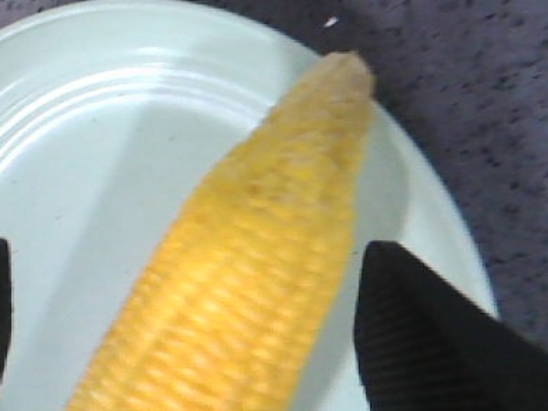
For the fingertips to be even with the corn, the arm must advance two centimetres.
To aim the arm at the corn, jog it zero centimetres to the left and four centimetres down.
